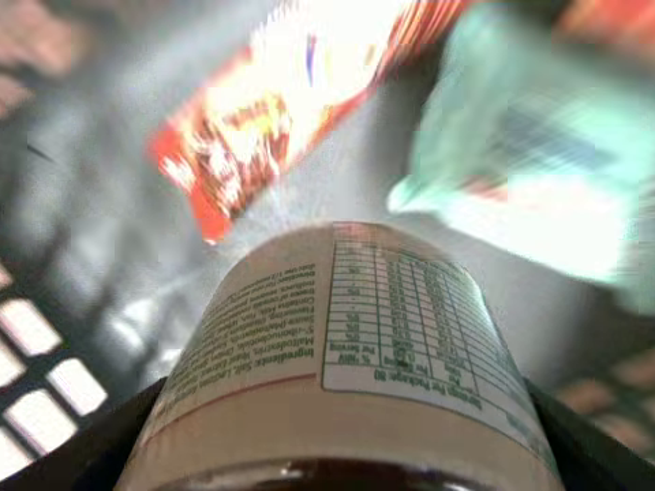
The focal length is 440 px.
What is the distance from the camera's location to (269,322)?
72mm

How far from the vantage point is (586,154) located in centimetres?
16.8

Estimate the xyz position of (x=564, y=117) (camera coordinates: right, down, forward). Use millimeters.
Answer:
(89, -48, 165)

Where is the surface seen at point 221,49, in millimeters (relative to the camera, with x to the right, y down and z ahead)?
(-43, -80, 180)

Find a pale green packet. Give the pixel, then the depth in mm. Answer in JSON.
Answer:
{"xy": [579, 177], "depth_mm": 170}

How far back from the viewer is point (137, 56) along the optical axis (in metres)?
0.181

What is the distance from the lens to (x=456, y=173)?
0.561 feet

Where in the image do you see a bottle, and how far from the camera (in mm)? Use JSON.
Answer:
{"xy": [347, 328], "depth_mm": 68}

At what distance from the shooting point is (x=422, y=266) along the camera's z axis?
0.283ft

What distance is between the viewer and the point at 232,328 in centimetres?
7.6

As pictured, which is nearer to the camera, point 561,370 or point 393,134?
point 393,134

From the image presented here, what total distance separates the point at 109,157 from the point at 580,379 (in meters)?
0.241

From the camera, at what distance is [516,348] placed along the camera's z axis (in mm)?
214

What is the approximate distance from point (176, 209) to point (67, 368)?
0.295 ft

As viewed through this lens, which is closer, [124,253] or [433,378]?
[433,378]

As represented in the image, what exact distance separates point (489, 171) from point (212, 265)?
5.15 inches

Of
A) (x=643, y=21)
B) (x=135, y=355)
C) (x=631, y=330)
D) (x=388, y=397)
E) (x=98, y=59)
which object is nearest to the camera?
(x=388, y=397)

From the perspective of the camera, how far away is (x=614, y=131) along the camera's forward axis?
0.167 m

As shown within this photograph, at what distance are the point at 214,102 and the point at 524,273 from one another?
15.5 cm

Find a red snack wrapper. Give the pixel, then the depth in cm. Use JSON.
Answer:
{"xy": [292, 96], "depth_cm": 16.9}
